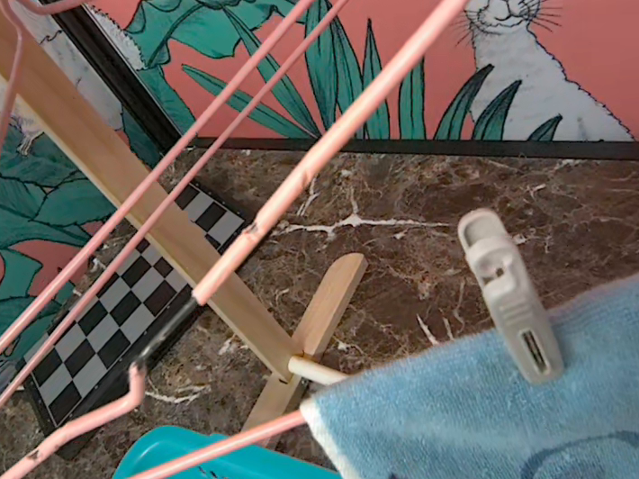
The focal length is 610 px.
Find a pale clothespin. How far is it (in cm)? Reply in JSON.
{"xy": [492, 256], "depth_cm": 16.9}
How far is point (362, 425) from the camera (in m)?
0.19
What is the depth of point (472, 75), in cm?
55.5
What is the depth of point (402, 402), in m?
0.19
